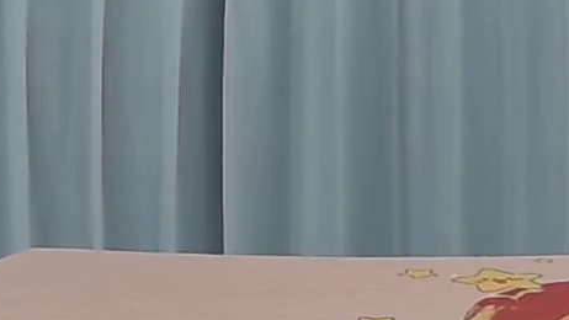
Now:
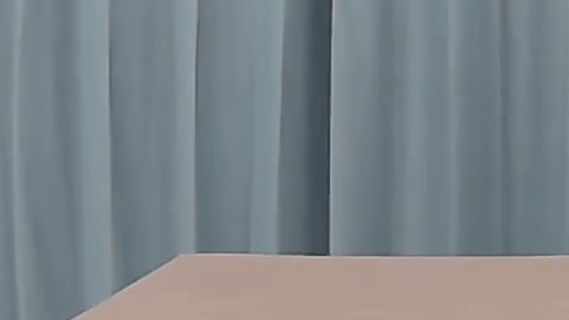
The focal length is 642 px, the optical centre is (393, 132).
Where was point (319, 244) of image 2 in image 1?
[214, 243]
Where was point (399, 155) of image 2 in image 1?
[293, 156]
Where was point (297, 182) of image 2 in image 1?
[200, 182]
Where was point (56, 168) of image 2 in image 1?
out of view
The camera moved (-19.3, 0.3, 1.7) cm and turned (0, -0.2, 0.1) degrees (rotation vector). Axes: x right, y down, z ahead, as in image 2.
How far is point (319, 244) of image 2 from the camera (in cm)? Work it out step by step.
In image 1: (214, 243)
Lens distortion: small
Without the rotation = (214, 243) rotated by (0, 0.2, -0.1) degrees = (217, 243)
Disparity in x = 217 - 319 = -102 px
Pixels from centre = 217 - 393 = -176 px
Depth = (focal length * move right - pixels from centre * move ahead) / disparity = (642 * (-19.3) - (-176) * 1.7) / (-102) = (-12390.6 - (-299.2)) / (-102) = -12091.4 / (-102) = 118.5 cm
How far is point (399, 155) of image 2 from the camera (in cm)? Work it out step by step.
In image 1: (293, 156)
Lens distortion: small
Without the rotation = (293, 156) rotated by (0, 0.2, -0.1) degrees = (295, 156)
Disparity in x = 295 - 399 = -104 px
Pixels from centre = 295 - 393 = -98 px
Depth = (focal length * move right - pixels from centre * move ahead) / disparity = (642 * (-19.3) - (-98) * 1.7) / (-104) = (-12390.6 - (-166.6)) / (-104) = -12224 / (-104) = 117.5 cm
